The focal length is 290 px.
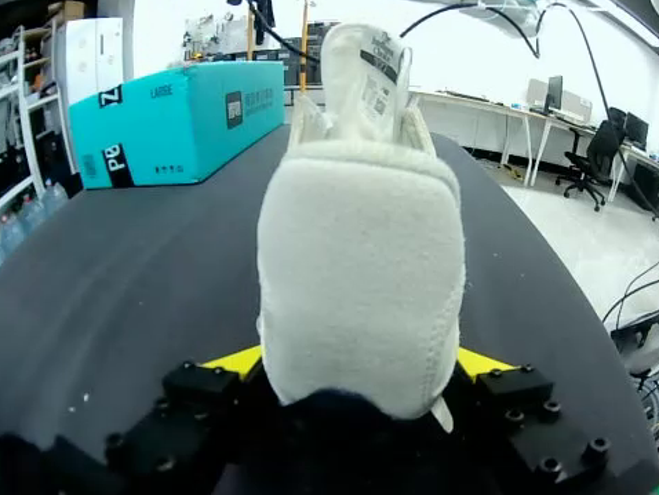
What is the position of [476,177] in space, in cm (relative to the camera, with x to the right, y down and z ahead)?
(21.7, -10.6, 38.5)

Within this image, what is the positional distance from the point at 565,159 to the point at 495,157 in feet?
3.153

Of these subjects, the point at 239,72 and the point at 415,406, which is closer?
the point at 415,406

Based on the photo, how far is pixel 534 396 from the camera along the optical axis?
57 mm

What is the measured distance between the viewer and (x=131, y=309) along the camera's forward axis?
0.172 m

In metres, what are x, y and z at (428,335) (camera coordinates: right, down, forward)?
(0.021, 0.019, 0.059)

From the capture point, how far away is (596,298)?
1.057 meters

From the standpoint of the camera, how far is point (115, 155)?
1.097 feet

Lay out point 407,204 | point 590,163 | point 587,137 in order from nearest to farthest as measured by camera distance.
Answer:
point 407,204 → point 590,163 → point 587,137

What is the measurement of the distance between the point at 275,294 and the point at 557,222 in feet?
7.951

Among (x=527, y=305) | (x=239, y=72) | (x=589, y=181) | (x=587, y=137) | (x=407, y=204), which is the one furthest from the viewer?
(x=589, y=181)

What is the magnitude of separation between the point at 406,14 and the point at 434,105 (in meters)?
1.064

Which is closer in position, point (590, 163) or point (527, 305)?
point (527, 305)

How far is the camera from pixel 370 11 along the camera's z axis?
7.148 feet

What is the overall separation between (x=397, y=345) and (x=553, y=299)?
197mm

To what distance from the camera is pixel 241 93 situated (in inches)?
16.48

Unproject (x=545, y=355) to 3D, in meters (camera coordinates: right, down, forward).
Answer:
(0.133, 0.069, 0.136)

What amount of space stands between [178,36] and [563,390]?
13.508ft

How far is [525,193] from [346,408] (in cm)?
275.3

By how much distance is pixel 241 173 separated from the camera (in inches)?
15.03

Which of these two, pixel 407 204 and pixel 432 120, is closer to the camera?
pixel 407 204

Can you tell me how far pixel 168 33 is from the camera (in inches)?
96.07

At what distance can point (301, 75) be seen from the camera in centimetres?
213.2
